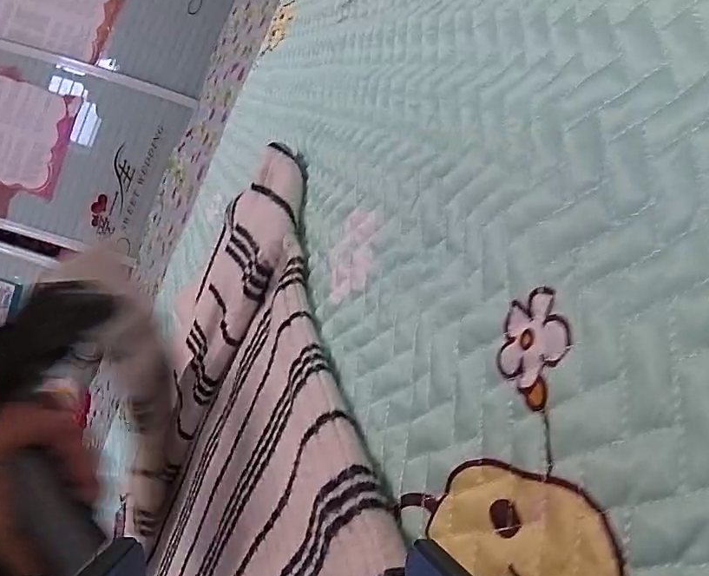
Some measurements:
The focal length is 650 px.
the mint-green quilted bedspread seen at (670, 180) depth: 155 mm
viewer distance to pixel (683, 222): 147 mm
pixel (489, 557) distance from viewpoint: 168 mm
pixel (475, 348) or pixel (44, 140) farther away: pixel (44, 140)
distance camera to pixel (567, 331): 174 mm
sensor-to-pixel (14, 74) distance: 2111 mm
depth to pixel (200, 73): 2336 mm
